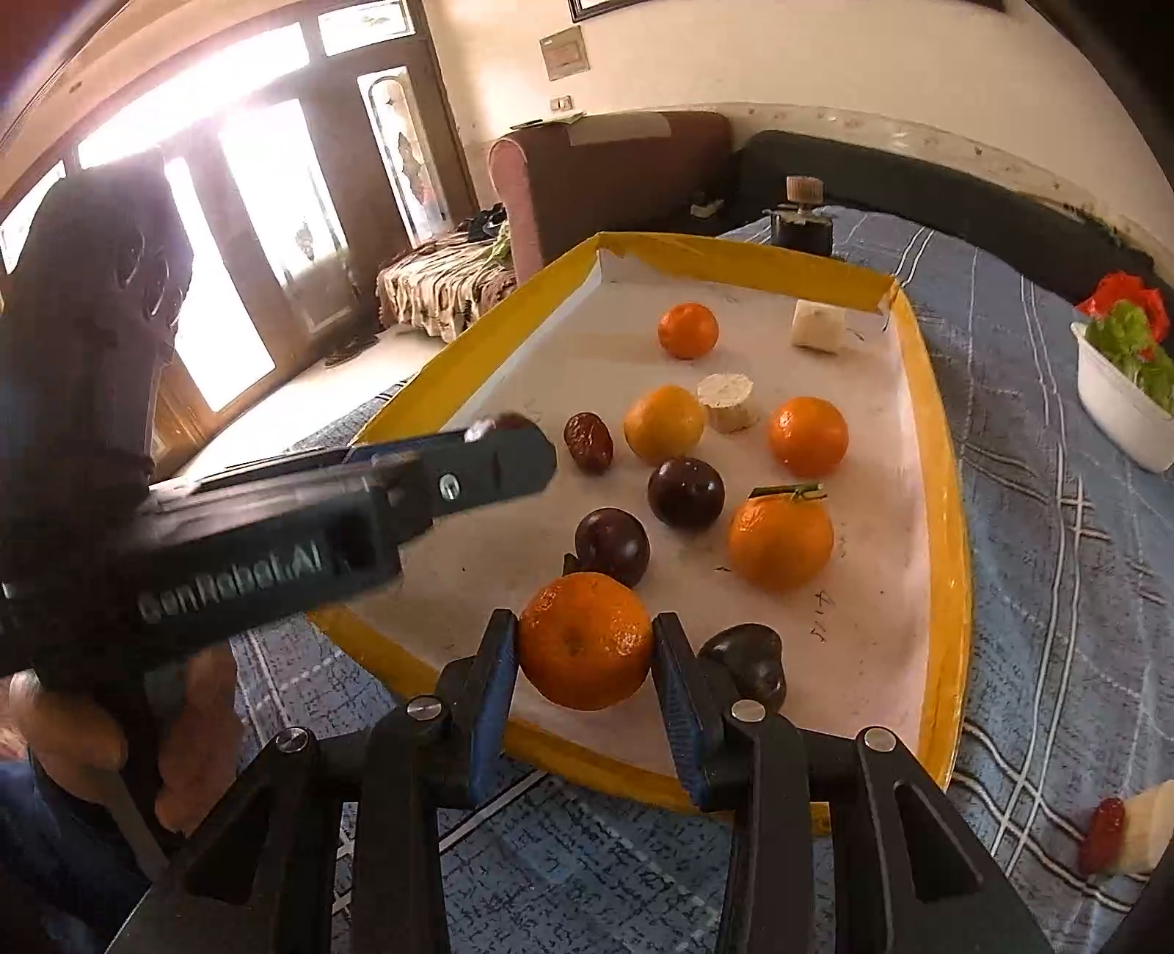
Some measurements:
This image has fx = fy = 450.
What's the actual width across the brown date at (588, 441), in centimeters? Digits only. 1.9
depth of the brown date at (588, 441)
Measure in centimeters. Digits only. 18.9
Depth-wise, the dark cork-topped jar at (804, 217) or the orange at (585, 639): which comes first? orange
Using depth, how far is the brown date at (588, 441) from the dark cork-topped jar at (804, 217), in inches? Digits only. 12.2
